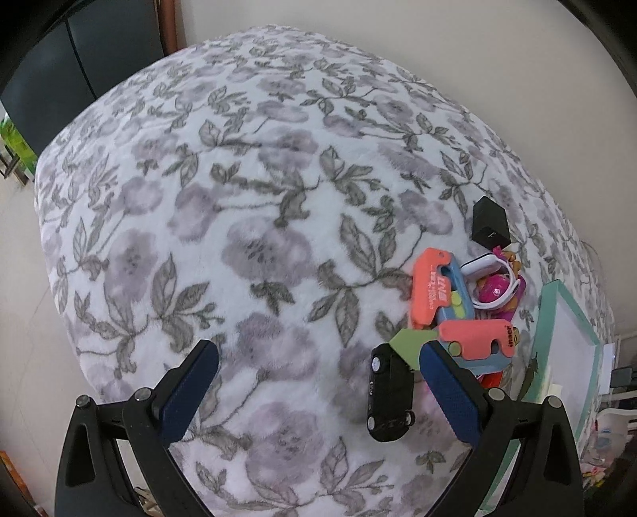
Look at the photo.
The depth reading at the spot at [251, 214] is 0.205 meters.
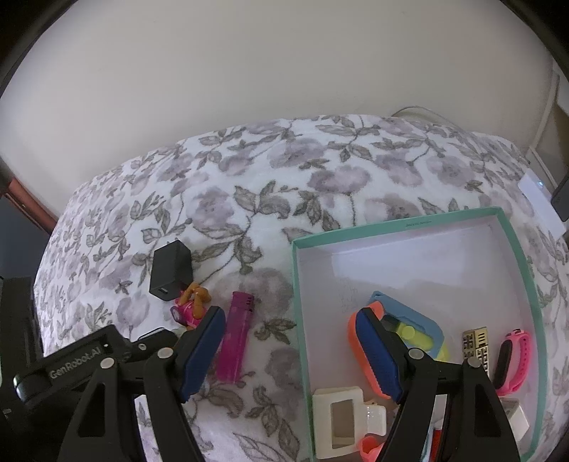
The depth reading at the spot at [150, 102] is 0.304 meters.
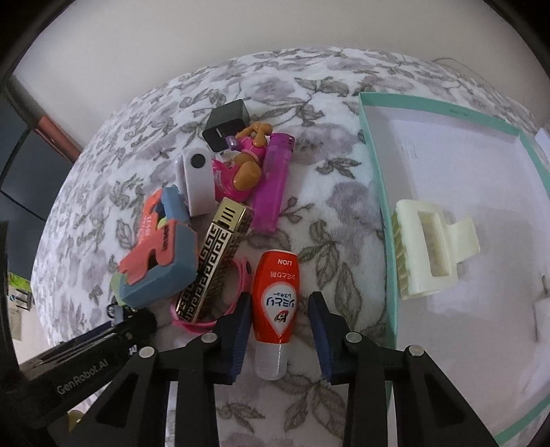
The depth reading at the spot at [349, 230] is 0.136 meters.
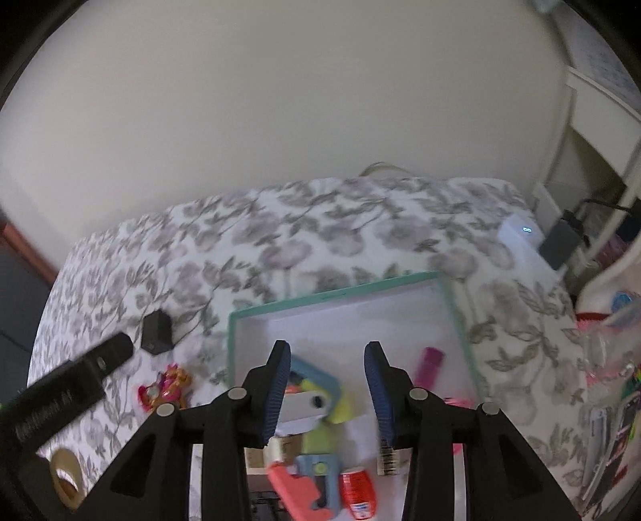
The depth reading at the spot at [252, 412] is 0.070 meters.
